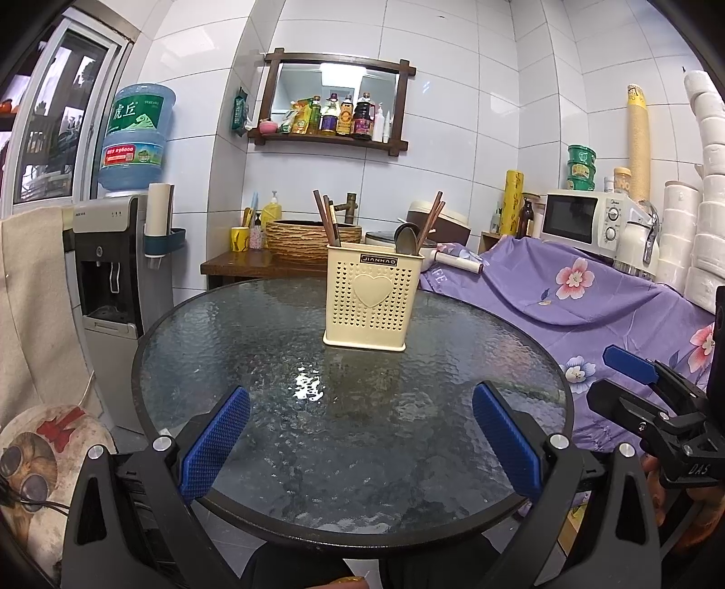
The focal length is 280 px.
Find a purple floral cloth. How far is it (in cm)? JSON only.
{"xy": [589, 290], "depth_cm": 67.1}
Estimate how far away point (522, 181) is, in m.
1.162
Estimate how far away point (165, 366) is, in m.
0.308
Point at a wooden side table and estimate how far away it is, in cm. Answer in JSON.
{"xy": [236, 265], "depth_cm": 89.1}
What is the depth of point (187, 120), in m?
0.724
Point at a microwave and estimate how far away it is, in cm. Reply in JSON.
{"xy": [585, 218], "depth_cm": 78.1}
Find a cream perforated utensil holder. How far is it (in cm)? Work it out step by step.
Pixel: (369, 297)
Edge pixels: (326, 292), (413, 300)
Span in the image = √((413 - 326)² + (300 - 292)²) = 87 px
Physical span ≈ 13.1 cm
Distance from the camera = focal length · physical span / span in the image = 280 · 13.1 / 87 = 42.2 cm
